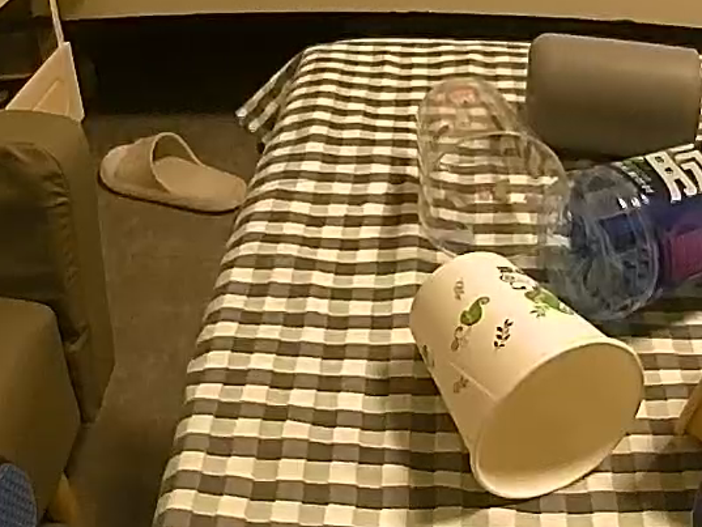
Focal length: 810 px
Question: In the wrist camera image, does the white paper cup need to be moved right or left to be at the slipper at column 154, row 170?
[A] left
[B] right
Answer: A

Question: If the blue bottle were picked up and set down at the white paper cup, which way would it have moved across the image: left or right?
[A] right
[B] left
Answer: B

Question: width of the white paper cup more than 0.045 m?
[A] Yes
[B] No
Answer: A

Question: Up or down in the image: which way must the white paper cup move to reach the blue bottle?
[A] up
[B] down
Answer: A

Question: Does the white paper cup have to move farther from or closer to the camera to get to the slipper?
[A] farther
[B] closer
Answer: A

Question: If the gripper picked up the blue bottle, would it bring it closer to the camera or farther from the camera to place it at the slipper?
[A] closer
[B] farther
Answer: B

